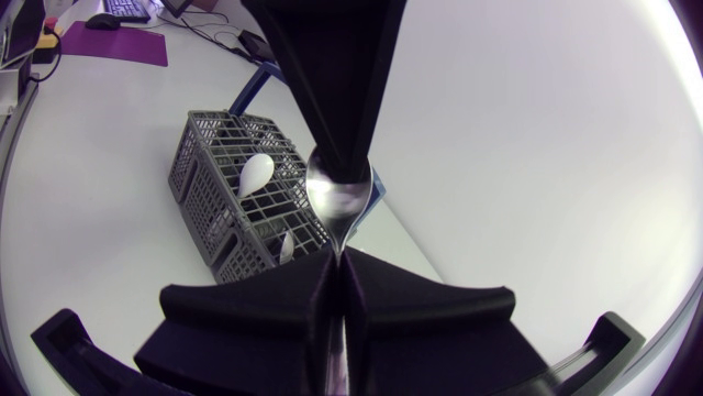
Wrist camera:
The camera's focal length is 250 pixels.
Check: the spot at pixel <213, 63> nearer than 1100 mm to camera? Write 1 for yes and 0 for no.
1

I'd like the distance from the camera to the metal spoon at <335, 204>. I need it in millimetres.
About 107 mm.

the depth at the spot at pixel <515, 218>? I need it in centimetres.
Close to 56.1 cm.

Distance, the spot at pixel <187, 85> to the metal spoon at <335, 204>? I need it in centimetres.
Somewhere around 57.7 cm.

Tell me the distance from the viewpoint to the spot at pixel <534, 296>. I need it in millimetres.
Estimated at 512 mm.

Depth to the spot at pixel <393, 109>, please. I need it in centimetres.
About 75.2 cm.

